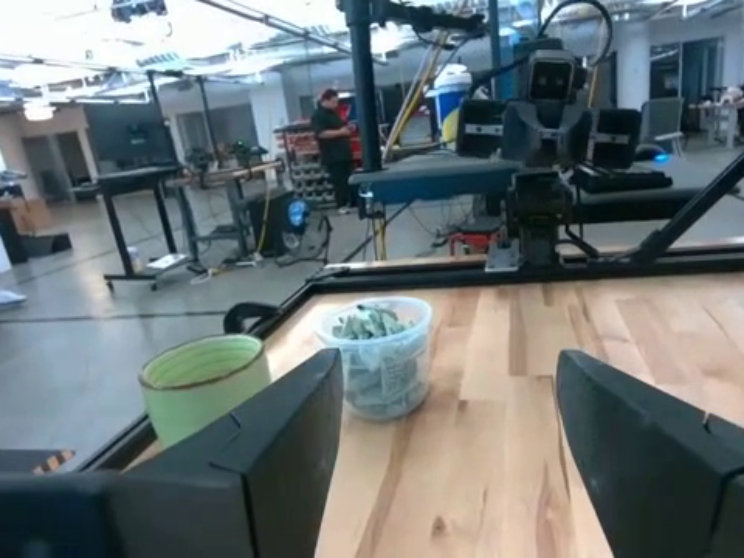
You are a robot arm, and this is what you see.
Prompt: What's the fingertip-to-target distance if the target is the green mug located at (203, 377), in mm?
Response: 286 mm

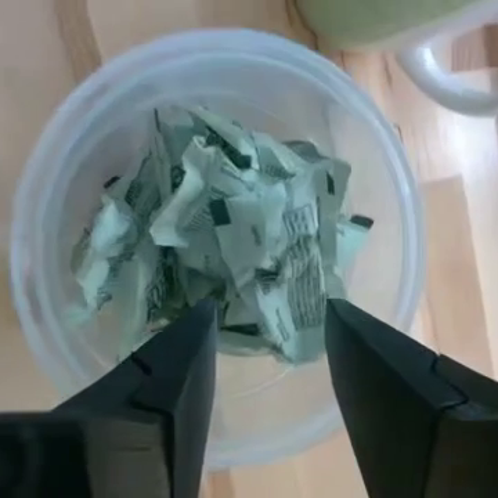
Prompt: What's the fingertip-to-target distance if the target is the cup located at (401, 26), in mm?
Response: 122 mm

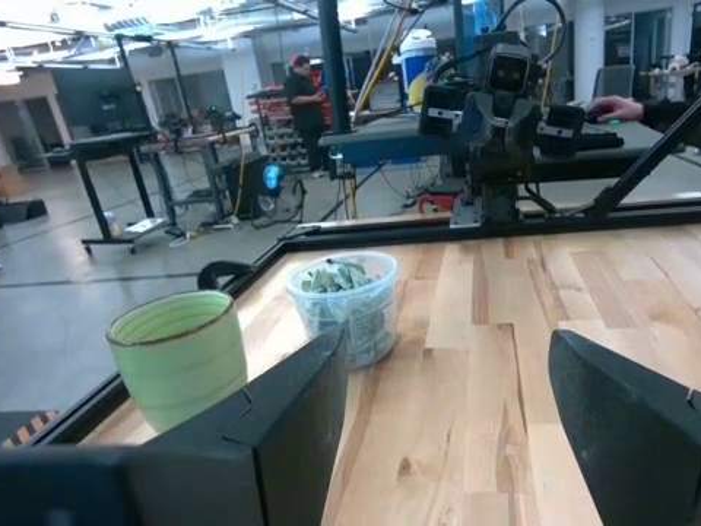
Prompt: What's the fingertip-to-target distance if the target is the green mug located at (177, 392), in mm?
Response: 249 mm

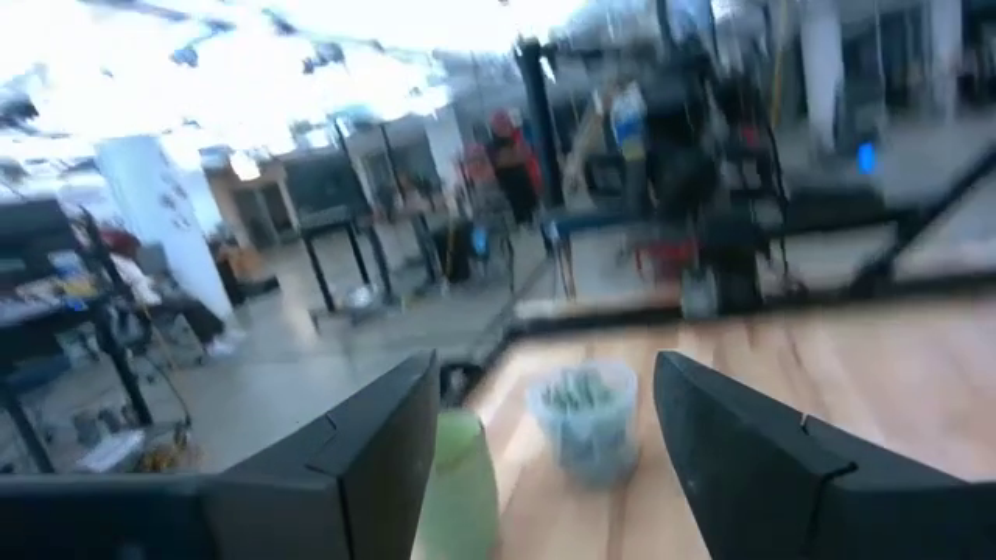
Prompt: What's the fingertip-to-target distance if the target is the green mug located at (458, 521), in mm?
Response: 308 mm

